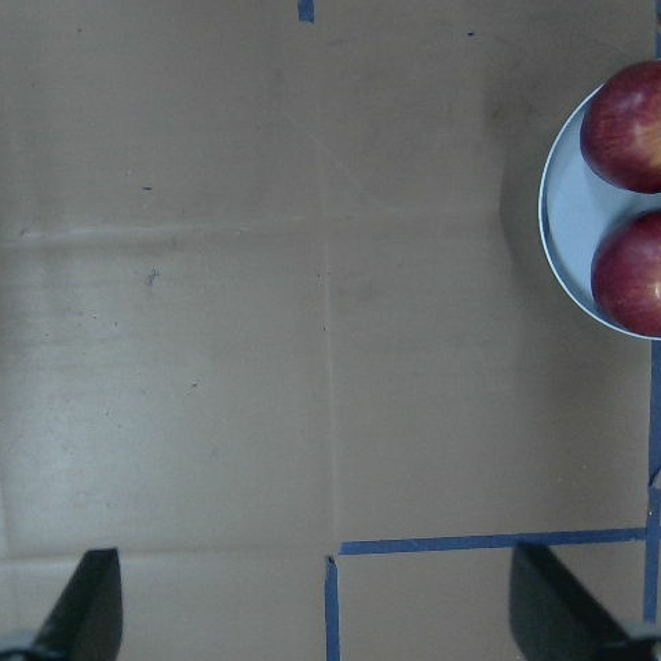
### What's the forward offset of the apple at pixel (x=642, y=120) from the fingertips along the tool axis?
Approximately 222 mm

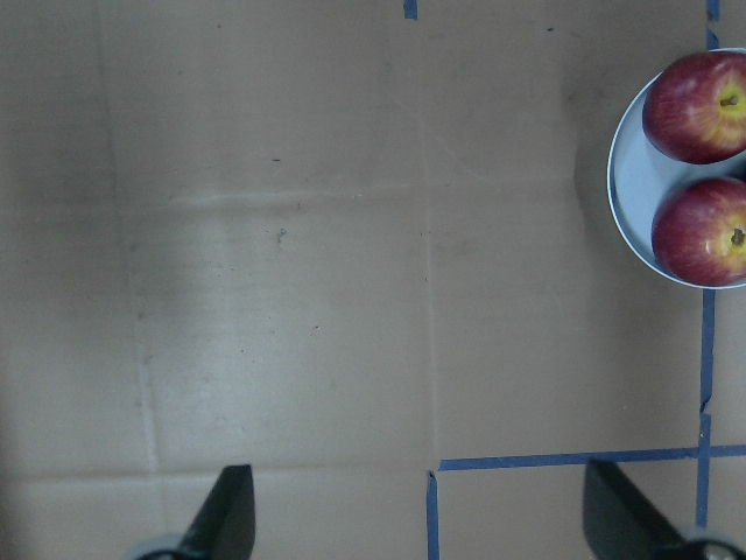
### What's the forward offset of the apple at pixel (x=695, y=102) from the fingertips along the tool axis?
Approximately 222 mm

